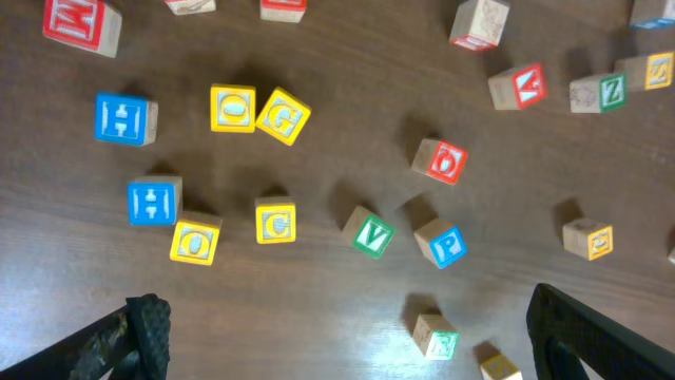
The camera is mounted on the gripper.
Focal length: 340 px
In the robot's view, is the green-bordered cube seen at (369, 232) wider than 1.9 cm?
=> Yep.
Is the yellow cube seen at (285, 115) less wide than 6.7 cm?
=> Yep.
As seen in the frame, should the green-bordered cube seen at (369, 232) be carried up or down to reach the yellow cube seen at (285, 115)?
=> Up.
